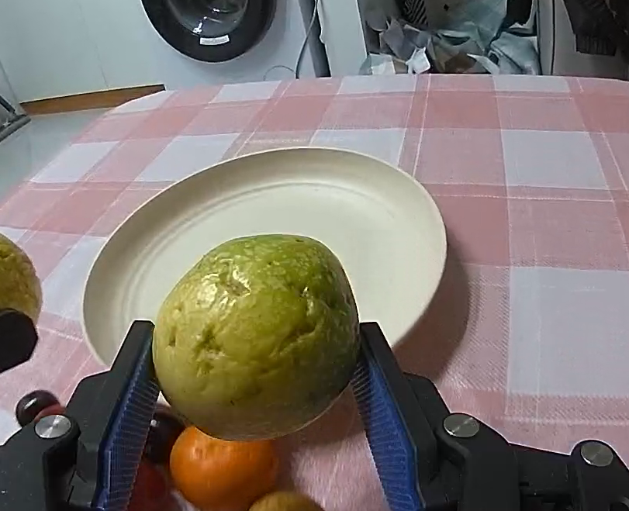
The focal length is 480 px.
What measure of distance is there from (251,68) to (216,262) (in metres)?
1.560

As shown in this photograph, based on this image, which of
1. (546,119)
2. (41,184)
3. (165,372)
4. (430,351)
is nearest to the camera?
(165,372)

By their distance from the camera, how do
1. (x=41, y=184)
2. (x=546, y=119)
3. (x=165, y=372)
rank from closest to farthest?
(x=165, y=372), (x=546, y=119), (x=41, y=184)

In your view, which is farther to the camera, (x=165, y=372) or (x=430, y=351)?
(x=430, y=351)

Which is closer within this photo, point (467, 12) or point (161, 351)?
point (161, 351)

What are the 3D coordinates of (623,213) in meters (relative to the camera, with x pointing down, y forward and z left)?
(-0.021, 0.251, -0.194)

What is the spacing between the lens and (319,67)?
1.470 m

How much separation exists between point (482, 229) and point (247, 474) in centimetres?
18.7

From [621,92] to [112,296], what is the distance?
45.5 cm

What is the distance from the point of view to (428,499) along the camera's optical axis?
2.67 inches

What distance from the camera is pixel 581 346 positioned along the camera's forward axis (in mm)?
195

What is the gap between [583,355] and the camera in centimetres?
19.1

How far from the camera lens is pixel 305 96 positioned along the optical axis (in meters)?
0.455

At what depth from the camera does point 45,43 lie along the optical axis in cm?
190.8

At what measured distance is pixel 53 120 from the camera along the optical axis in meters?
2.168

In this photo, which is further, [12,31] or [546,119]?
[12,31]

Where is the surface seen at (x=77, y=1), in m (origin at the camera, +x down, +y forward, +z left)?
(-1.114, 1.674, 1.020)

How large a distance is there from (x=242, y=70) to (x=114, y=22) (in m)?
0.712

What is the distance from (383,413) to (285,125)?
35.8 cm

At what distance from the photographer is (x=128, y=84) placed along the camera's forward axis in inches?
76.14

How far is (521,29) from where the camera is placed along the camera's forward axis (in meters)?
1.397

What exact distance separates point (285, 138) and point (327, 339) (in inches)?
12.56

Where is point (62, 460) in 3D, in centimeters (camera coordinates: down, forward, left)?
(3.6, 6.7, 4.1)
